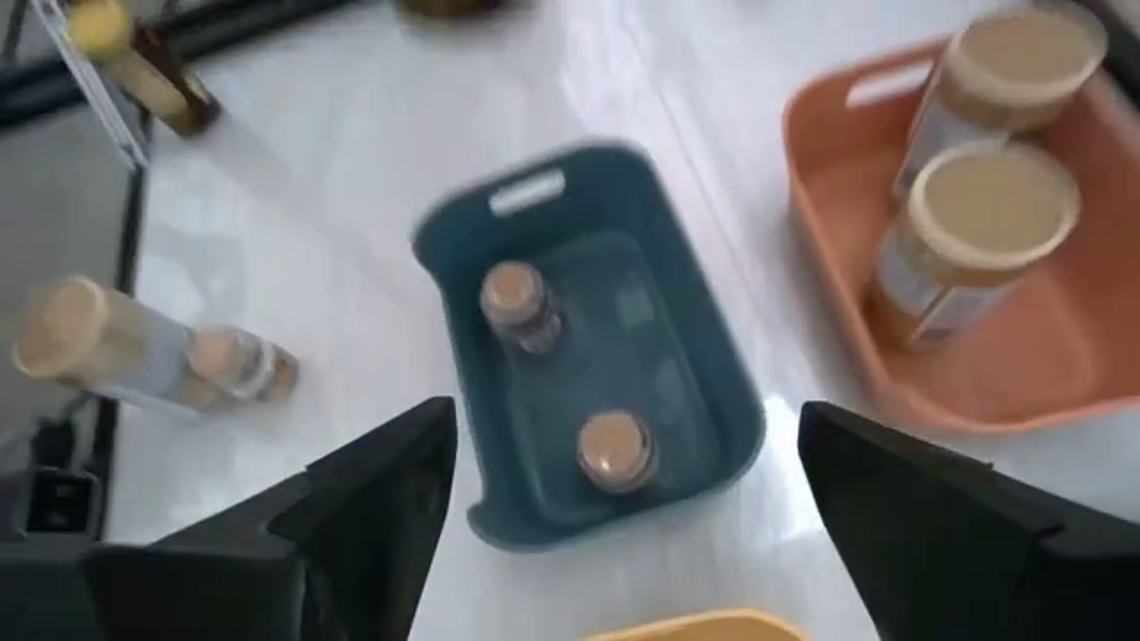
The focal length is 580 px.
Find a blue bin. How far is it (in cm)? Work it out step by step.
Pixel: (693, 428)
Opposite edges: (515, 171), (632, 513)
Apparent span = √((632 - 515)² + (513 - 171)²) = 361 px
Actual span ≈ 20.7 cm
Distance = focal length · actual span / apparent span = 580 · 20.7 / 361 = 33.3 cm
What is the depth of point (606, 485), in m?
0.284
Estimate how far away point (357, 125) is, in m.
0.499
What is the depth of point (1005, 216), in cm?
23.5
